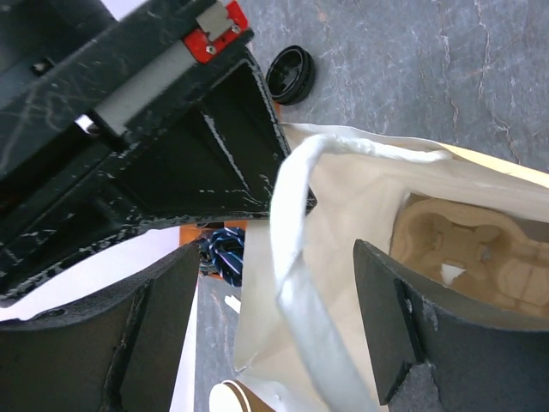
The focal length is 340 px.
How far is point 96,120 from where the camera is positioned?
8.0 cm

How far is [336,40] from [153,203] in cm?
47.0

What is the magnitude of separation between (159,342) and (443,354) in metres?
0.076

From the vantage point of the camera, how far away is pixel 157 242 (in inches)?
27.99

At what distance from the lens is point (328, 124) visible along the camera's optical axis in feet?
1.640

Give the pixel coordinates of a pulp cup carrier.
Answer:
[468, 245]

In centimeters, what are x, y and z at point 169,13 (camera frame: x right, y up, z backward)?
(-2.7, 4.7, -8.1)

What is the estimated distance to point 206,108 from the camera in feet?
0.365

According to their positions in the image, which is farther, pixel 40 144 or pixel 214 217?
pixel 214 217

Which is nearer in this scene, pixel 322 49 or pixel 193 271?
pixel 193 271

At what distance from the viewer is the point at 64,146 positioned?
0.274ft

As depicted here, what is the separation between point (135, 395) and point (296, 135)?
0.363 ft

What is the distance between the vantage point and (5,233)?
0.079 meters

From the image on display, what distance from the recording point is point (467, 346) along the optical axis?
0.196 ft

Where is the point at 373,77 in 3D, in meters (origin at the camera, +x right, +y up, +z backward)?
(0.126, 0.173, -0.447)

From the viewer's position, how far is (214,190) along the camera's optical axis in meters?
0.127

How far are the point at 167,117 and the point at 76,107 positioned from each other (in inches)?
0.91

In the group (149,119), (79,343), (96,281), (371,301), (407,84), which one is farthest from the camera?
(96,281)
